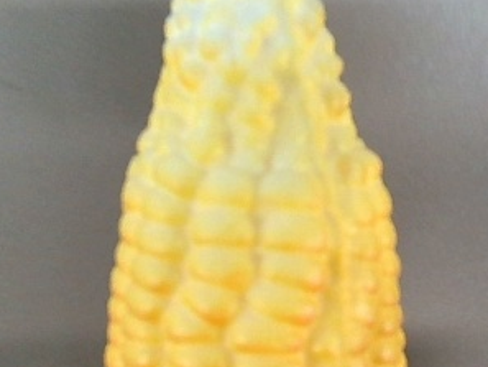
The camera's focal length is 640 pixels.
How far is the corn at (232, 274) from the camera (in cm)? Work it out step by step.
Physical size ≈ 4.2 cm
Edges: (112, 274), (398, 274)
Size in pixels = 398 - 112 = 286 px
Depth = focal length * physical size / size in pixels = 640 * 4.2 / 286 = 9.4 cm
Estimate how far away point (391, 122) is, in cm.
17.7
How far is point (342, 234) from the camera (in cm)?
8.9
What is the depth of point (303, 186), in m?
0.086
